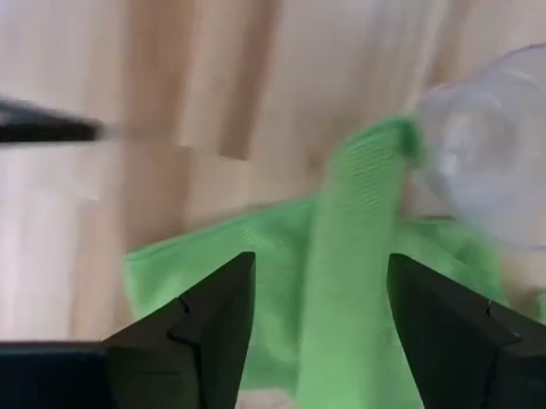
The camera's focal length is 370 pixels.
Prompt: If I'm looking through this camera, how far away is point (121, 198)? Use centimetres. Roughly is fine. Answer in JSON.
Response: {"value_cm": 23}

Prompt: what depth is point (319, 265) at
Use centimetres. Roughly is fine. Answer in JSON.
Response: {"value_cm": 20}

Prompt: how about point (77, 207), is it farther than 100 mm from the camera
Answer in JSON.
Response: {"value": true}

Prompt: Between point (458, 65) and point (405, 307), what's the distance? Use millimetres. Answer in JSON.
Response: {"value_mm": 158}

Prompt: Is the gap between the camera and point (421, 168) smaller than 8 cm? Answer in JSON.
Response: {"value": false}

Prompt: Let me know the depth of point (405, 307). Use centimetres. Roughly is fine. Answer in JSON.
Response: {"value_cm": 9}

